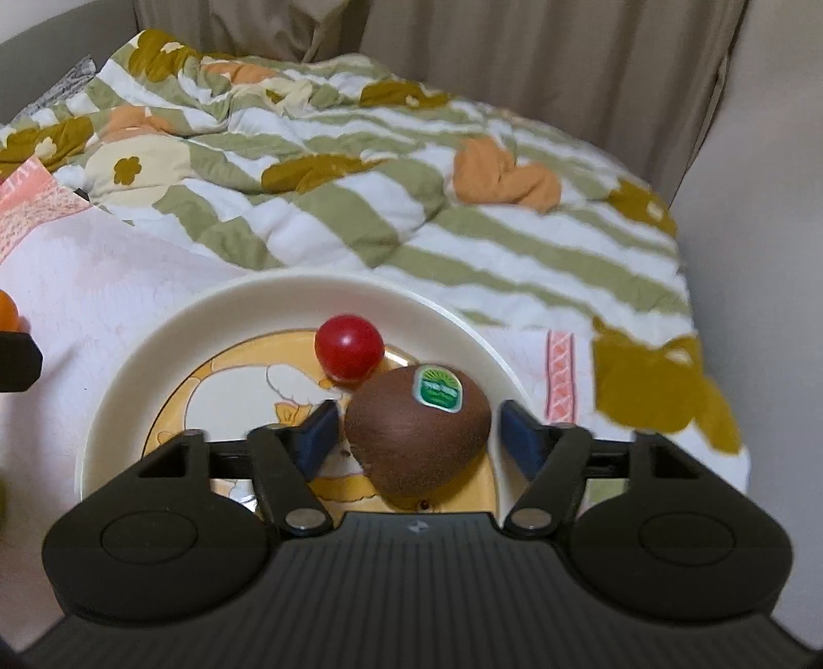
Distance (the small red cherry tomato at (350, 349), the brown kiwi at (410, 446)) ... 62 millimeters
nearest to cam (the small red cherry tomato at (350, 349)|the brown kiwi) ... the brown kiwi
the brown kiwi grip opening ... 51 millimeters
